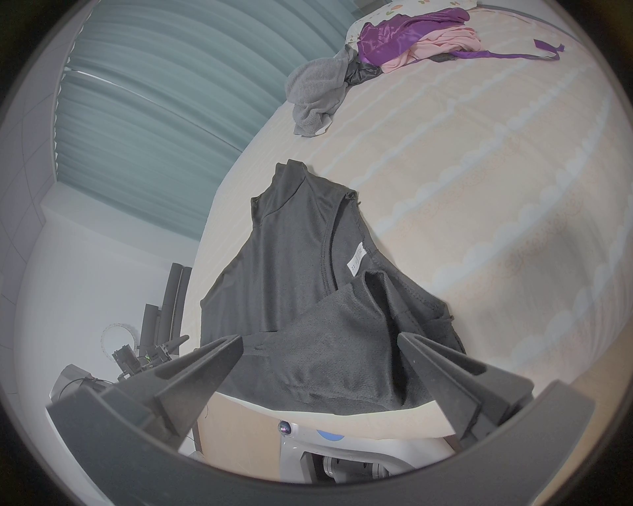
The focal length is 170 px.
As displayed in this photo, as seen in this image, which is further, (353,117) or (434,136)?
(353,117)

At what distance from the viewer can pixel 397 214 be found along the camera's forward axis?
6.26 inches

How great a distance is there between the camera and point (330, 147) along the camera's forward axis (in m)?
0.282

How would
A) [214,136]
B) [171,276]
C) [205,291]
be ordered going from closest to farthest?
[205,291] < [214,136] < [171,276]

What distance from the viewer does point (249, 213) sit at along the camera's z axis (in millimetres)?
453

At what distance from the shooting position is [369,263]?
0.159 meters

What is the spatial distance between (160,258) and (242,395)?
2524mm

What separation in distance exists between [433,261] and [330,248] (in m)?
0.112

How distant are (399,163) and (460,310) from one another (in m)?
0.165

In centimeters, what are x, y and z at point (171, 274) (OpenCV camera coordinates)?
(-192.5, 28.8, 183.6)

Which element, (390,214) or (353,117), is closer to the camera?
(390,214)

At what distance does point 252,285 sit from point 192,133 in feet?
5.735

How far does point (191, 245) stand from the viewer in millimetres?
2210

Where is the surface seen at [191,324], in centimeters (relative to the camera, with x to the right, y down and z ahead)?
(-54.5, 31.1, 61.0)

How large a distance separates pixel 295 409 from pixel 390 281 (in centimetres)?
17.8

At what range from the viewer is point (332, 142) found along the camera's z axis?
0.938 feet

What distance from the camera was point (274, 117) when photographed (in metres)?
0.840

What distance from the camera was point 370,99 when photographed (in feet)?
0.827

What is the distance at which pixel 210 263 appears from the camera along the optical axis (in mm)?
605

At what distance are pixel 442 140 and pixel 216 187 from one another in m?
2.115

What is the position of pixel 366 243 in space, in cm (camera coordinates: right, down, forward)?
(5.1, -0.9, 17.0)

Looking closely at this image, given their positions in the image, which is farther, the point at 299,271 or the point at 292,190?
the point at 292,190

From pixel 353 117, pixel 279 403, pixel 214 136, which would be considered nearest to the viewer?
pixel 279 403
